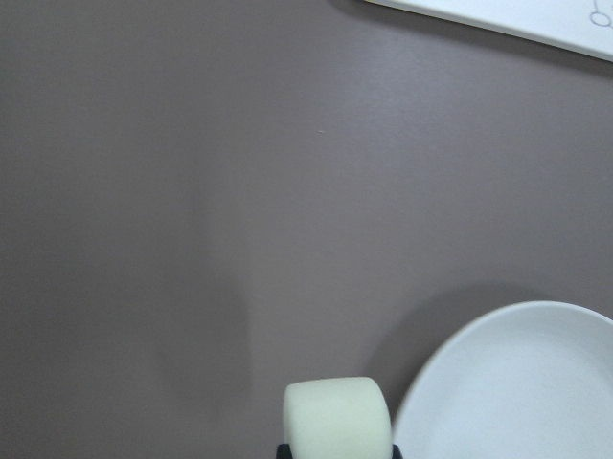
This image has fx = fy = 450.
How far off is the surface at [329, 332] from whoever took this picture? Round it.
approx. 26 cm
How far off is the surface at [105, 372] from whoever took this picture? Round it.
approx. 23 cm
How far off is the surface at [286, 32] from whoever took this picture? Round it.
approx. 29 cm
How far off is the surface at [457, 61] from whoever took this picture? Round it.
approx. 32 cm
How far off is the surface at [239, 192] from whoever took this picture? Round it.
approx. 26 cm
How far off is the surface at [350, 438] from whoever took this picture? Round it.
approx. 13 cm
